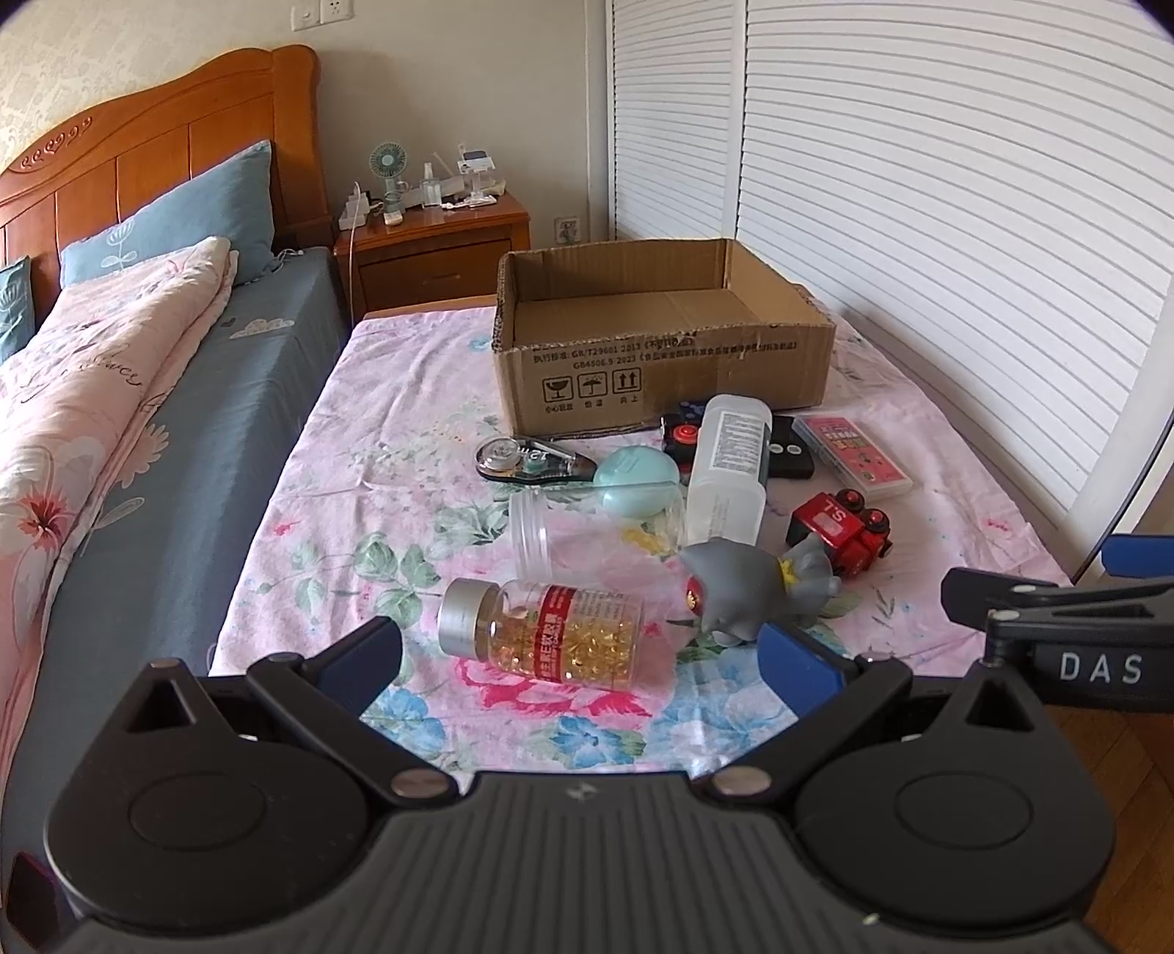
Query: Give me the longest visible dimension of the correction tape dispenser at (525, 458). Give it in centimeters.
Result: About 8.3 cm.
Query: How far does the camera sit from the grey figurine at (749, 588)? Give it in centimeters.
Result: About 24.7 cm.
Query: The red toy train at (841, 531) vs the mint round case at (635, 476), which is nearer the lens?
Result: The red toy train.
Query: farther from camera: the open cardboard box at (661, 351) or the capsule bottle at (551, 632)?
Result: The open cardboard box.
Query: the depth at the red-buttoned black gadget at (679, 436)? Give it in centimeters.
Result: About 35.8 cm.
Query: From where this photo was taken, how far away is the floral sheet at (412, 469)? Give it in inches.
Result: About 15.3 in.
